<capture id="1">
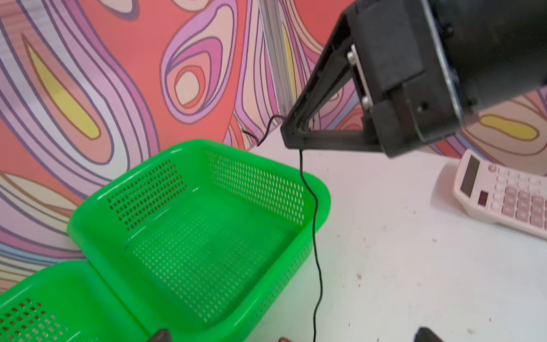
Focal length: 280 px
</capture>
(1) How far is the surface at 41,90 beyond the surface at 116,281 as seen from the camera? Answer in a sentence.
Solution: The range offset of the surface at 41,90 beyond the surface at 116,281 is 10 centimetres.
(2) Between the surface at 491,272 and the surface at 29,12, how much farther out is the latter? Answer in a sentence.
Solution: The distance from the camera to the surface at 29,12 exceeds that to the surface at 491,272 by 7 centimetres.
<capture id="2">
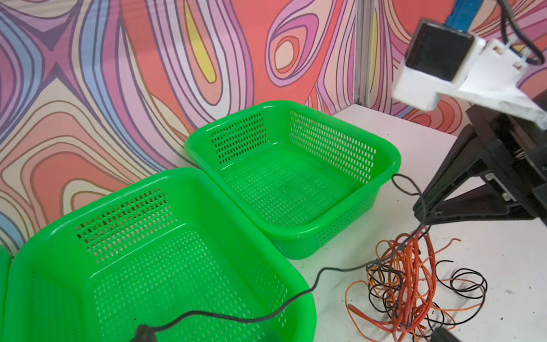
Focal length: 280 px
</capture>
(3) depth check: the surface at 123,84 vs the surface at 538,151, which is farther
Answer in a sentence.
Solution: Of the surface at 123,84 and the surface at 538,151, the one with the larger depth is the surface at 123,84.
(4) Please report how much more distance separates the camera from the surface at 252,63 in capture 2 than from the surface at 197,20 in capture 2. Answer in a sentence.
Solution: The camera's distance to the surface at 252,63 in capture 2 is greater than its distance to the surface at 197,20 in capture 2 by 9 centimetres.
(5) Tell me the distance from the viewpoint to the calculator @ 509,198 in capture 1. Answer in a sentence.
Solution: The camera is separated from the calculator @ 509,198 in capture 1 by 39 centimetres.
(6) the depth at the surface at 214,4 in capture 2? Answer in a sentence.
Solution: The estimated depth of the surface at 214,4 in capture 2 from the camera is 55 centimetres.
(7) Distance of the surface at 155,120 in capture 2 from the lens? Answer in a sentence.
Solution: The camera is separated from the surface at 155,120 in capture 2 by 55 centimetres.
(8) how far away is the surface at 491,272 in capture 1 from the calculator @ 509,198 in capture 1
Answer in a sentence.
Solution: The distance separating the calculator @ 509,198 in capture 1 and the surface at 491,272 in capture 1 is roughly 12 centimetres.
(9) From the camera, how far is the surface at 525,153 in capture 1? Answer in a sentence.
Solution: The camera is separated from the surface at 525,153 in capture 1 by 49 centimetres.
